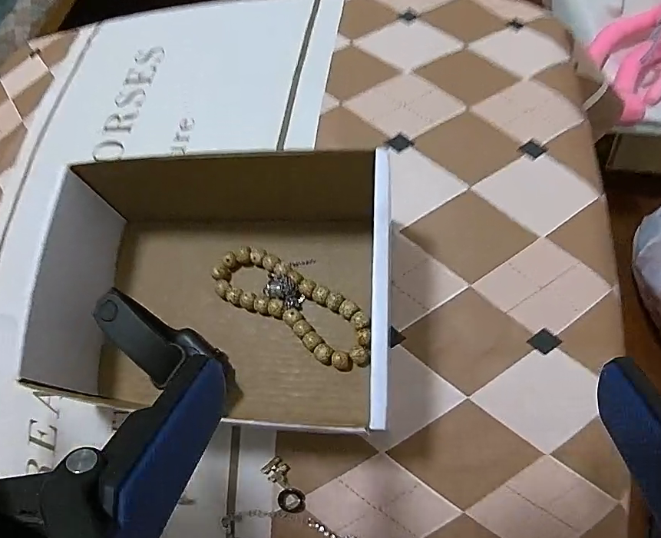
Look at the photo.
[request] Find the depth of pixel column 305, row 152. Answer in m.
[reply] 0.210 metres
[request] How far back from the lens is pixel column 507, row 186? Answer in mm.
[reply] 263 millimetres
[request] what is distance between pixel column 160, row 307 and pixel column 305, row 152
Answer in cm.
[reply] 13.2 centimetres
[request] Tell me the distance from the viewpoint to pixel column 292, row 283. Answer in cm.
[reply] 25.5 centimetres
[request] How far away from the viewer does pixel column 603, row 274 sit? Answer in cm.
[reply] 23.5 centimetres
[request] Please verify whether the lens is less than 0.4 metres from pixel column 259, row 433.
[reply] yes
